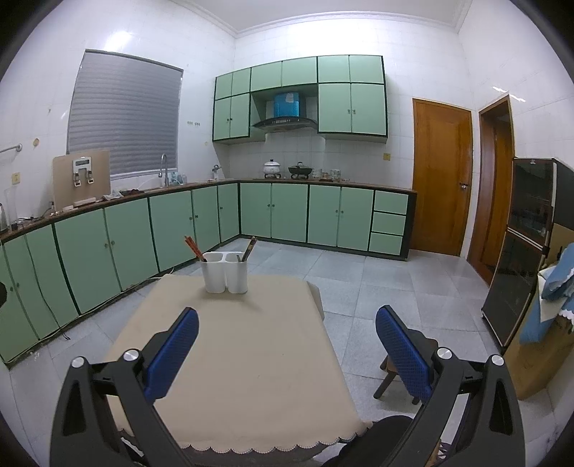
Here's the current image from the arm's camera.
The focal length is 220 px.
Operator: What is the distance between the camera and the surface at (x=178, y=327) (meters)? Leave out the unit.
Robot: 0.093
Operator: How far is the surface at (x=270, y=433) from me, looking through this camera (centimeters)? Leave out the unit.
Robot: 27.0
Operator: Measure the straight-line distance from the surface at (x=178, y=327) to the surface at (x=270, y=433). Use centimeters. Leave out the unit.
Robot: 33.2
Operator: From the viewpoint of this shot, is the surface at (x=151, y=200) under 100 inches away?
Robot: Yes
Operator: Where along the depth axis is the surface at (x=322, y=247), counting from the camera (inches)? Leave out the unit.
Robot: 101.3
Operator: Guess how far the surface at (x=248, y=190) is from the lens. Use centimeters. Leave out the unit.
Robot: 270.7
